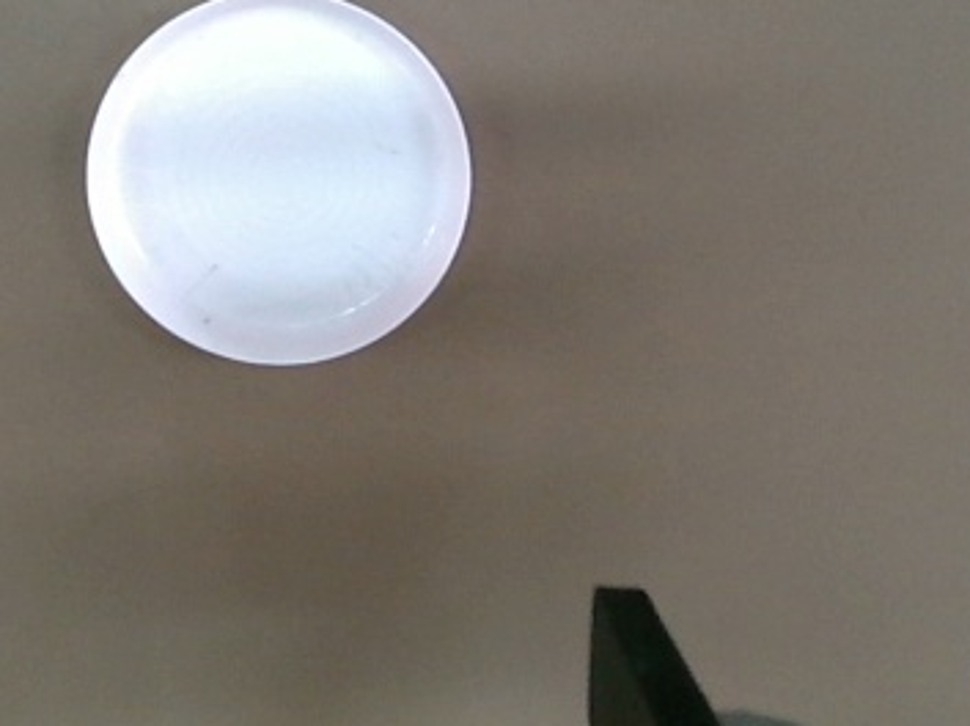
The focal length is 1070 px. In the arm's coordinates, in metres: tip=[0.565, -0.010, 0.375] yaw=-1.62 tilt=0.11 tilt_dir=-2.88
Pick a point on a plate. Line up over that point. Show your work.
Plate: at (281, 177)
Where the gripper would land: (304, 181)
Gap right in the image ≈ -0.011 m
Gap up in the image ≈ 0.002 m
Image right, in the arm's axes = (cos(yaw), sin(yaw)) = (cos(-1.62), sin(-1.62)) = (-0.049, -0.999)
Image up, in the arm's axes = (-sin(yaw), cos(yaw)) = (0.999, -0.049)
Move = gap right × image right + gap up × image up = -0.011 × (-0.049, -0.999) + 0.002 × (0.999, -0.049) = (0.003, 0.011) m
Target = tip + move = (0.565, -0.010) + (0.003, 0.011) = (0.568, 0.001) m
Distance to move = √(0.003² + 0.011²) = 0.011 m
Already lined up (within 0.02 m)? 0.011 < 0.02, so yes
